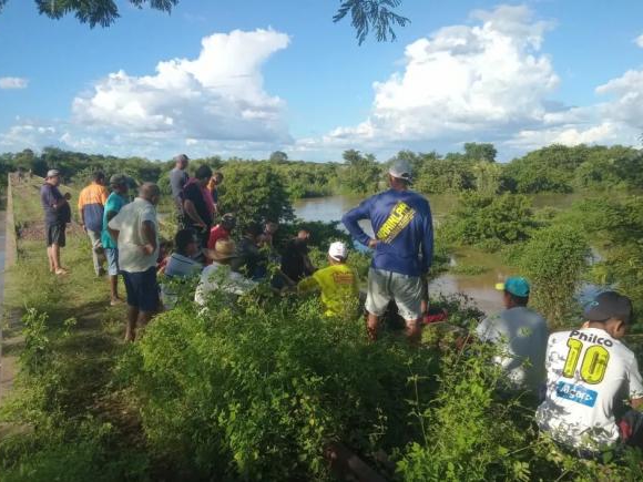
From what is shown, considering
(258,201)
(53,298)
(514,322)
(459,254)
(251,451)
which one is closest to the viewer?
(251,451)

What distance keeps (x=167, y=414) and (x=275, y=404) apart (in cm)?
78

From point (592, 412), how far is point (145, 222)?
363cm

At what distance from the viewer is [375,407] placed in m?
2.87

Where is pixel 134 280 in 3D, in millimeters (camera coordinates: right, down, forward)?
(-1674, 357, 4500)

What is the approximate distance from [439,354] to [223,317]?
224 cm

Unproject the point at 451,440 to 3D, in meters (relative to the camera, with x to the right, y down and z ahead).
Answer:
(0.56, 0.86, 2.16)

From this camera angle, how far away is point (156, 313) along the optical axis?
456cm

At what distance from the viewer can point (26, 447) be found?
2.90 metres

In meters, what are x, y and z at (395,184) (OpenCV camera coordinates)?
(0.59, -0.45, 4.04)

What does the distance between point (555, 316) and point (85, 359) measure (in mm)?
9324

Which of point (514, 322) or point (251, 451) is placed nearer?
point (251, 451)

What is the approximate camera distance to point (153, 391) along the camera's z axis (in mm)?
3152

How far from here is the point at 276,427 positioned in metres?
2.47

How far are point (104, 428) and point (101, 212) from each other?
14.3 ft

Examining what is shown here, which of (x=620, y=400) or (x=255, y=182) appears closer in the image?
(x=620, y=400)

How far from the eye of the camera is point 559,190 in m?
55.2

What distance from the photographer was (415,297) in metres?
4.10

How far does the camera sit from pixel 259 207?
685 inches

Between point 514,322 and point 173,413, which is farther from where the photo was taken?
point 514,322

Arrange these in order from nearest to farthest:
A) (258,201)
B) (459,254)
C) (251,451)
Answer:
(251,451) → (258,201) → (459,254)

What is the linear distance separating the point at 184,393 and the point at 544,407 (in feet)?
6.58

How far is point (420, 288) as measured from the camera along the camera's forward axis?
412 cm
